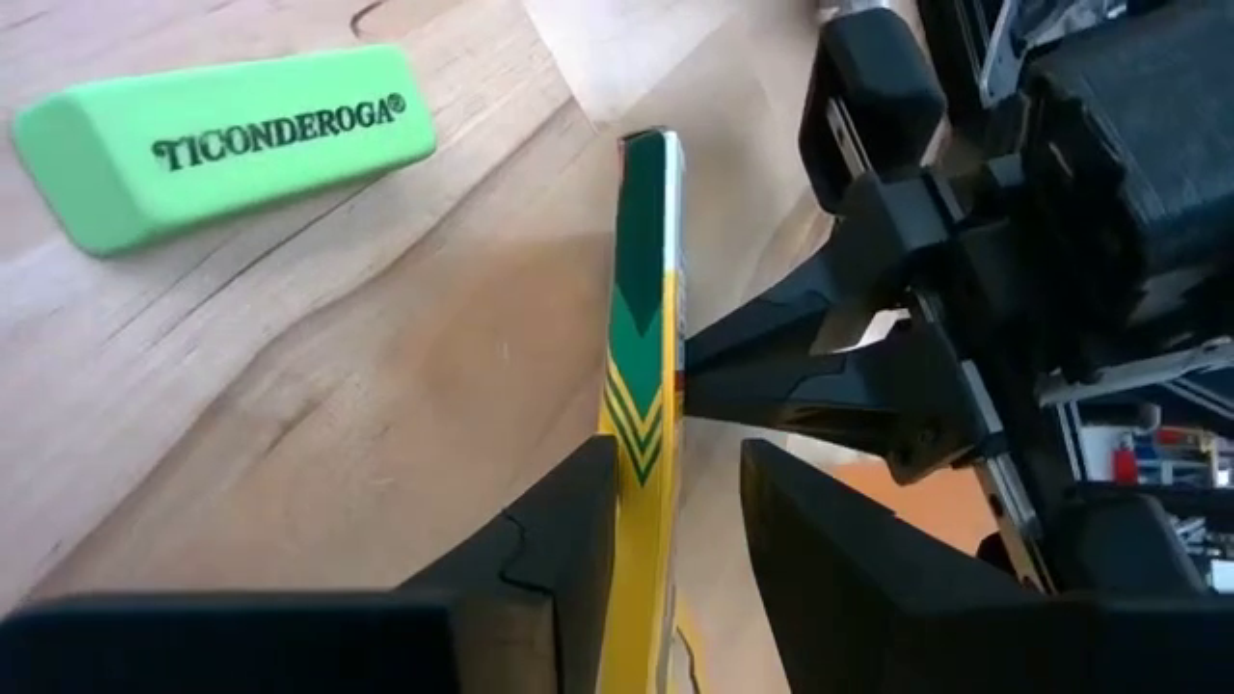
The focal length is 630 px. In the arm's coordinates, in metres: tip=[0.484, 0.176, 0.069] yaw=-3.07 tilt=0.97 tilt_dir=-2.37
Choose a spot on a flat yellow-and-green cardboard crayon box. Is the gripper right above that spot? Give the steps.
Flat yellow-and-green cardboard crayon box: at (646, 367)
Spot straight below the gripper: (666, 462)
Gap right in the image ≈ -0.004 m
Gap up in the image ≈ 0.017 m
Image right, in the arm's axes = (cos(yaw), sin(yaw)) = (cos(-3.07), sin(-3.07)) = (-0.997, -0.072)
Image up, in the arm's axes = (-sin(yaw), cos(yaw)) = (0.072, -0.997)
Move = gap right * image right + gap up * image up = -0.004 * (-0.997, -0.072) + 0.017 * (0.072, -0.997) = (0.005, -0.017) m
New position = tip + move = (0.484, 0.176) + (0.005, -0.017) = (0.489, 0.159) m
Distance to move = sqrt(0.005^2 + (-0.017)^2) = 0.018 m
Lined up (within 0.02 m)? 0.018 < 0.02, so yes
